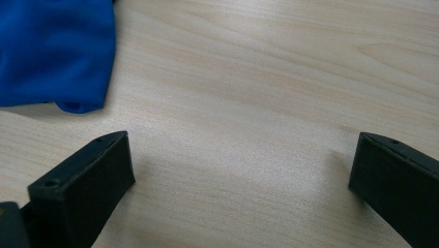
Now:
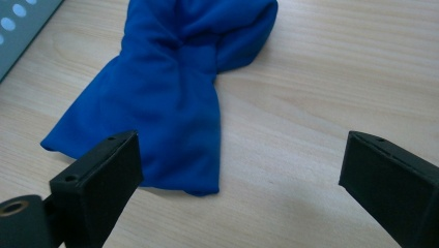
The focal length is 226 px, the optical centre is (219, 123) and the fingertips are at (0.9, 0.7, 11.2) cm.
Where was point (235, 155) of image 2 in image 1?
[134, 71]
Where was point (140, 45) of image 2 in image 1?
out of view
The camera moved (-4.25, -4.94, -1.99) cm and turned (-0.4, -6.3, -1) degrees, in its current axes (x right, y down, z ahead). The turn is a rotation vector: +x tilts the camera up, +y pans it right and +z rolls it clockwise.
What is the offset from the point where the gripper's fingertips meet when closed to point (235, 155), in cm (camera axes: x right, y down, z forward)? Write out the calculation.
Same point in image 1: (134, 71)
Lens distortion: small
Without the rotation = (134, 71) rotated by (0.4, 6.3, 1) degrees = (162, 70)
Parallax in y = 70 - 155 = -85 px
Pixels from centre = 70 - 123 = -53 px
Depth = (focal length · move down - pixels from centre · move ahead) / parallax = (226 · (-4.94) - (-53) · (-1.99)) / (-85) = (-1116.44 - 105.47) / (-85) = -1221.91 / (-85) = 14.4 cm
Right of the camera = (x - centre x) · depth / focal length = (235 - 219) · 14.4 / 226 = 1.0 cm
Down from the camera = (y - centre y) · depth / focal length = (155 - 123) · 14.4 / 226 = 2.0 cm
From the fingertips = (right, down, depth) - fingertips = (1.0, 2.0, 14.4) - (0.9, 0.7, 11.2) = (0.1, 1.3, 3.2) cm
Between the fingers? no
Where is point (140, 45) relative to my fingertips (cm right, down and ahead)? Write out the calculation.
Same point in image 1: out of view, so can't triangulate
Depth by eye ≈ 12.5 cm
Right of the camera = (x - centre x) · depth / focal length = (140 - 219) · 12.5 / 226 = -4.4 cm
Down from the camera = (y - centre y) · depth / focal length = (45 - 123) · 12.5 / 226 = -4.3 cm
From the fingertips = (right, down, depth) - fingertips = (-4.4, -4.3, 12.5) - (0.9, 0.7, 11.2) = (-5.3, -5.0, 1.3) cm
Between the fingers? no
